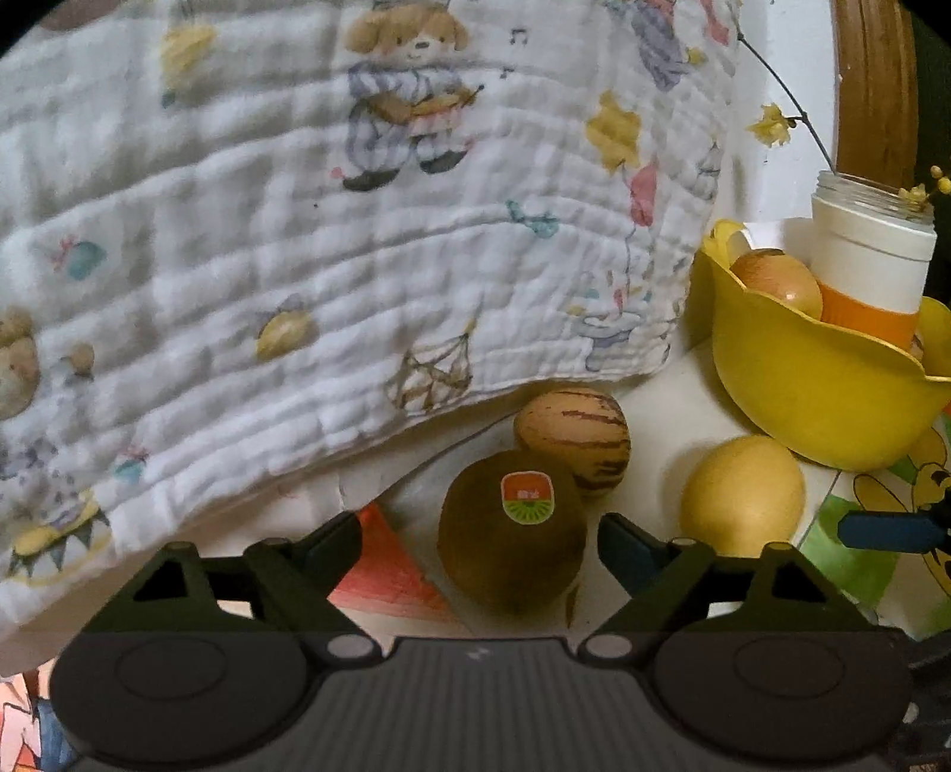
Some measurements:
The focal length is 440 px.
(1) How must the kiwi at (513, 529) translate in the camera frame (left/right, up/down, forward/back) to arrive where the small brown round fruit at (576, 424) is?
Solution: right by 0.030 m, up by 0.033 m and forward by 0.041 m
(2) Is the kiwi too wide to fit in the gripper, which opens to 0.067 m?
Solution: no
